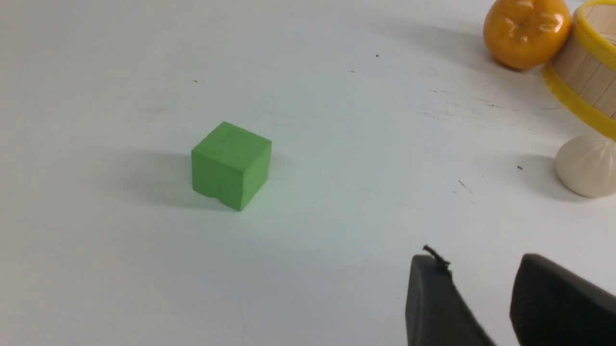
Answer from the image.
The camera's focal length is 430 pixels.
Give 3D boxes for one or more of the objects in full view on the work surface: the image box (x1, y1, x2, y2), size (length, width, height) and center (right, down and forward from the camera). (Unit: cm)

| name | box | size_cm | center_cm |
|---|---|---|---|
| green cube | [191, 122, 272, 210] | [3.7, 3.2, 3.6] | [-4.6, -0.1, 26.8] |

